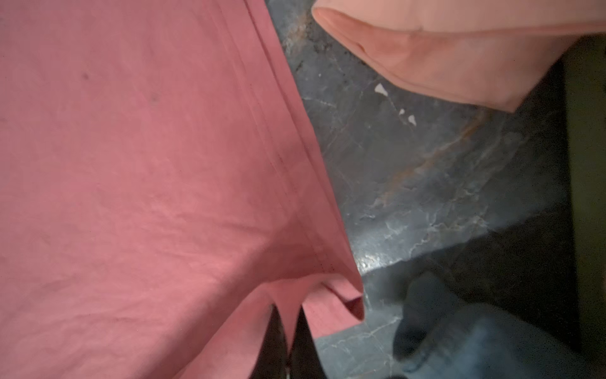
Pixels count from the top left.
Operator: how far the surface at (417, 323) from the surface at (320, 227)
Answer in mm.
Robot: About 70 millimetres
Operator: The surface at (450, 112) from the surface at (228, 187), distance? Answer in mm.
Robot: About 137 millimetres
Operator: Which one is closer up, the surface at (393, 23) or the surface at (228, 187)?
Robot: The surface at (393, 23)
Operator: Estimate the distance between the camera and the surface at (311, 74). Answer in mm.
Robot: About 122 millimetres
Operator: How far is the surface at (417, 323) from me, looking through this camera? Answer in mm.
Robot: About 114 millimetres
Operator: Tell me how far into the scene the surface at (450, 112) sits, measured from the camera. Answer in mm.
Robot: About 122 millimetres
